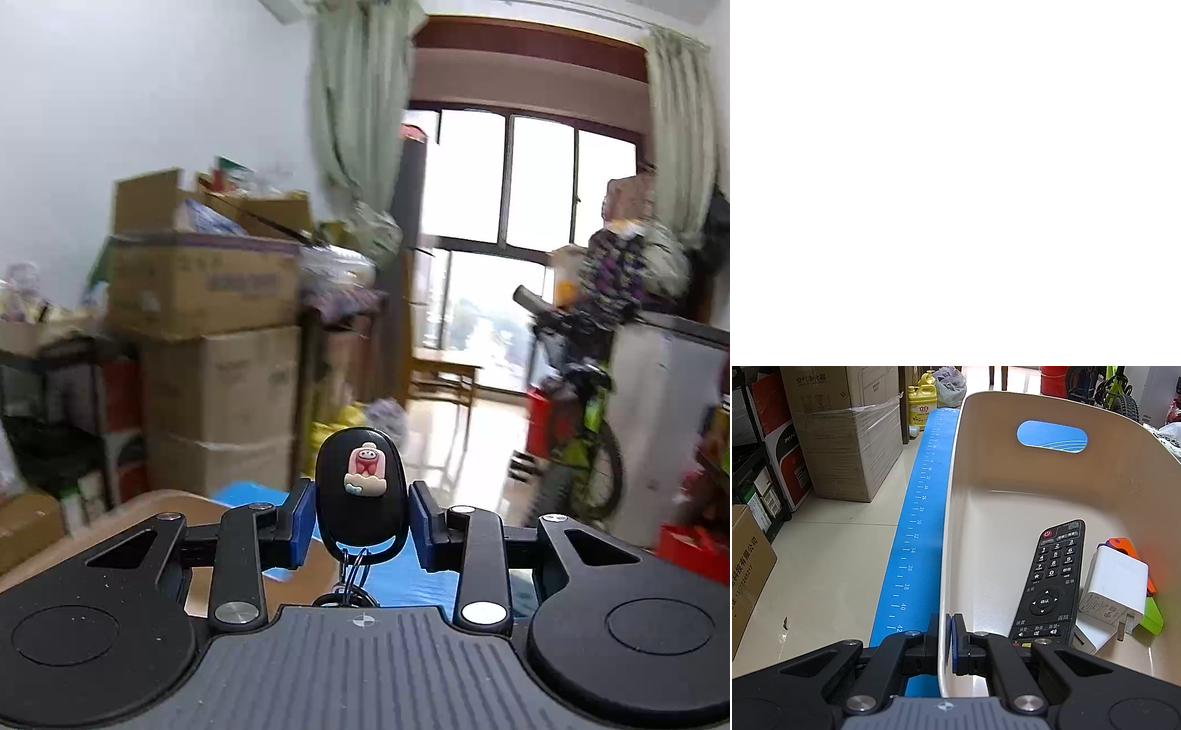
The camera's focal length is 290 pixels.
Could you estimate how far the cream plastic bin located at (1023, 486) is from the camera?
12.4 inches
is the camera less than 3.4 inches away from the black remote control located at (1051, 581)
No
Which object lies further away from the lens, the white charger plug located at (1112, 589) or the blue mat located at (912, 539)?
The blue mat
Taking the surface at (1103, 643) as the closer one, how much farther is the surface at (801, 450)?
27.8 inches
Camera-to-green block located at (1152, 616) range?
7.8 inches
